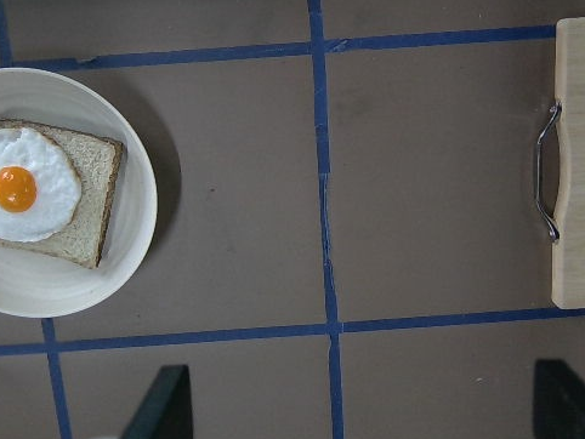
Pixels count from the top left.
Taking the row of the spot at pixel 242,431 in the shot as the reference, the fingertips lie above it.
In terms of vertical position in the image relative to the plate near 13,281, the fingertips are further down.
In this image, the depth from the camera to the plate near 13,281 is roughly 0.464 metres.
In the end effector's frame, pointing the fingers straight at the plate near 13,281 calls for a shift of 0.264 metres left and 0.061 metres down.
